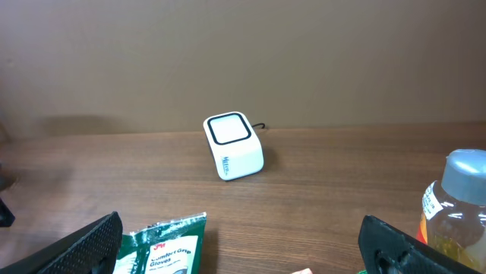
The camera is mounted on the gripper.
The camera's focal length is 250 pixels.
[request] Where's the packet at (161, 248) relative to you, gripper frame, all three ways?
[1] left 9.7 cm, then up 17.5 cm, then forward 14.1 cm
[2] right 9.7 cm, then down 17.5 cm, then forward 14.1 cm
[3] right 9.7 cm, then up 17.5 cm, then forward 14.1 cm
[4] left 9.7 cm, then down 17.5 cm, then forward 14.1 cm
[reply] 4
